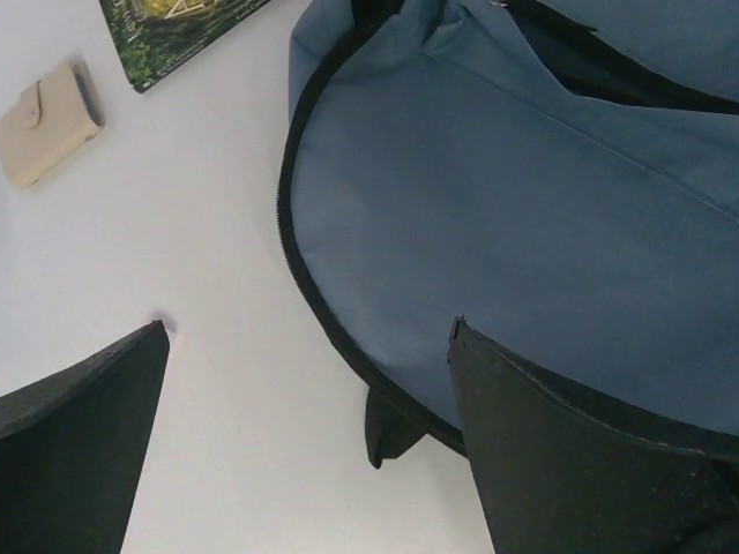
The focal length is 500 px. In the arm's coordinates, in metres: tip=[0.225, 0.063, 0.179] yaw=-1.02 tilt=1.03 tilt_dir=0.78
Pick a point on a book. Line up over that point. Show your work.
Book: pixel (162, 29)
Where the gripper would land: (392, 329)
Gap right in the picture ~ -0.193 m
Gap up in the picture ~ 0.243 m
Picture right, in the arm's axes = (cos(yaw), sin(yaw)) = (cos(-1.02), sin(-1.02)) = (0.523, -0.852)
Picture up, in the arm's axes = (-sin(yaw), cos(yaw)) = (0.852, 0.523)
Move = gap right * picture right + gap up * picture up = -0.193 * (0.523, -0.852) + 0.243 * (0.852, 0.523) = (0.106, 0.292) m
New position = tip + move = (0.225, 0.063) + (0.106, 0.292) = (0.331, 0.355) m
Distance to move = sqrt(0.106**2 + 0.292**2) = 0.311 m
Lined up before moving (within 0.02 m)? 0.311 >= 0.02, so no
